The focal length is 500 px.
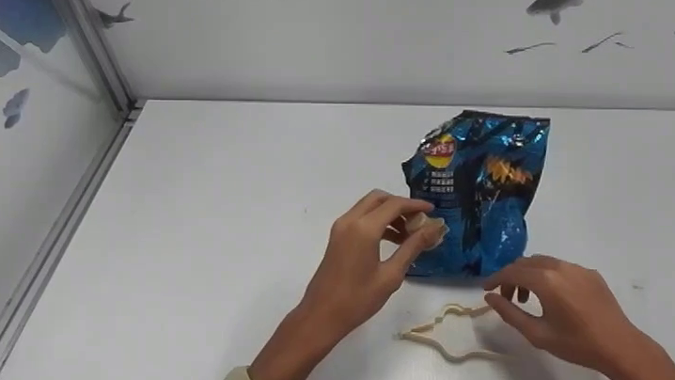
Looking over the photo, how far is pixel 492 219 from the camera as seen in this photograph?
0.578m

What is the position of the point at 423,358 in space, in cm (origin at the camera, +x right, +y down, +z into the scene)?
(9.8, 18.9, 55.9)

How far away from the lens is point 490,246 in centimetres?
58.2

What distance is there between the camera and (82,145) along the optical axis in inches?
33.68

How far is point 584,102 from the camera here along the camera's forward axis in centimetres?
82.7

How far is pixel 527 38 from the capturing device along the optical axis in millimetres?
752

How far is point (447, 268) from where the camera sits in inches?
23.14

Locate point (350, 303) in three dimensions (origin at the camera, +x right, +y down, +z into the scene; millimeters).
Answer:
(12, 99, 444)

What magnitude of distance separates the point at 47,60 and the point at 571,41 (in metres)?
0.781

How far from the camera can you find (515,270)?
492mm

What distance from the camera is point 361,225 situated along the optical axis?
0.454 m

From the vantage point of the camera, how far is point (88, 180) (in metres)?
0.882

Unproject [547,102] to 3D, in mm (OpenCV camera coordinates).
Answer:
(371, -154, 839)

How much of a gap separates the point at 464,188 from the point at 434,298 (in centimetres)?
13.7

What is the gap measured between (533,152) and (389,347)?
0.279m
